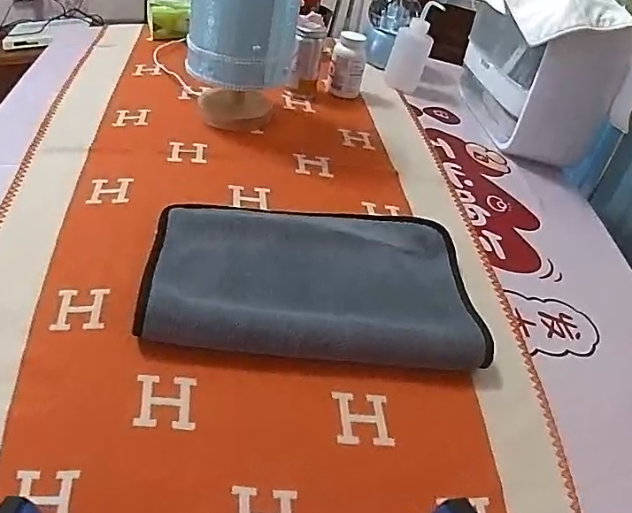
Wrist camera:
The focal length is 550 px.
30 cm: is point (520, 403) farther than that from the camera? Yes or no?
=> Yes
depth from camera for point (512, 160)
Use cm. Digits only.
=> 80.8
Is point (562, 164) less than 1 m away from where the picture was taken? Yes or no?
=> Yes
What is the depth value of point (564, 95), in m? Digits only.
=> 0.718
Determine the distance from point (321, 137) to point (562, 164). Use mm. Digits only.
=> 400
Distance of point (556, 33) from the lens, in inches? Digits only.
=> 25.0
